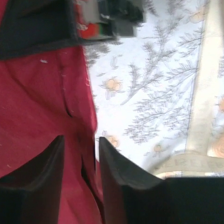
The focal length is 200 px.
the cream strap at [208, 93] range from camera = 22 centimeters
the cream strap at [208, 93] sideways correction = Right 14 centimeters
